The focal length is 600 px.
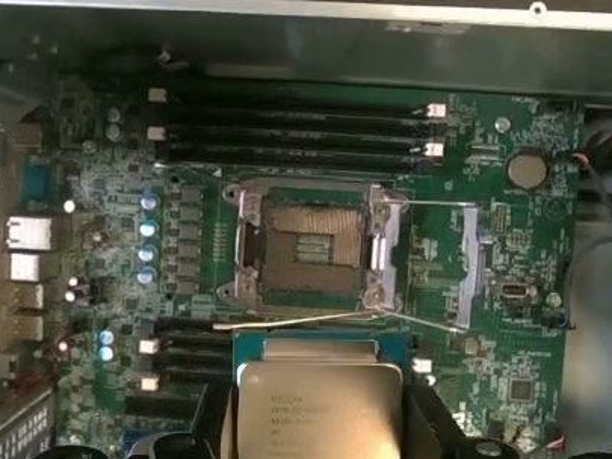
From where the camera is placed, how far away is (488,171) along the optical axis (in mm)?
335

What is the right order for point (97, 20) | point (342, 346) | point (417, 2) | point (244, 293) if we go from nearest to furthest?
point (342, 346) < point (417, 2) < point (97, 20) < point (244, 293)

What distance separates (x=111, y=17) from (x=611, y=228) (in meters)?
0.29

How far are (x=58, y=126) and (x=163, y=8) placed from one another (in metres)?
0.18

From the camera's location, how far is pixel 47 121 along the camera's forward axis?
325 millimetres

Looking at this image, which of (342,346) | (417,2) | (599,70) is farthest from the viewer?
(599,70)

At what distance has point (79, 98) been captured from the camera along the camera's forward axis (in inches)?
13.00

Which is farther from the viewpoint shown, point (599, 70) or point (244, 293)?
point (244, 293)

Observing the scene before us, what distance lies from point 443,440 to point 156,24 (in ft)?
0.65

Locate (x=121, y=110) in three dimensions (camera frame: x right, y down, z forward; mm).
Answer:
(-104, -67, 331)

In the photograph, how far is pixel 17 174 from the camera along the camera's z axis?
0.32 metres

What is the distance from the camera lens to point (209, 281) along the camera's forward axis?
33.5 centimetres

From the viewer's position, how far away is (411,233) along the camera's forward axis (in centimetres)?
33.6

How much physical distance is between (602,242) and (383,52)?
0.18 meters

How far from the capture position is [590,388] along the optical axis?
1.139 feet

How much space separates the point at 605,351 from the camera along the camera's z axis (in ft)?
1.14

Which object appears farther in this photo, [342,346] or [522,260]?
[522,260]

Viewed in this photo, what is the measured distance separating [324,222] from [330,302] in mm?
45

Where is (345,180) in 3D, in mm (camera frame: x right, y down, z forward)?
(21, -27, 333)

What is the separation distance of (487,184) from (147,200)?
188mm

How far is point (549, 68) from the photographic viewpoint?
0.897 ft

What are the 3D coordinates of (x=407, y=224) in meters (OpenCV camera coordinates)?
(0.055, -0.003, 0.330)

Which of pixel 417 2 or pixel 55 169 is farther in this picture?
pixel 55 169
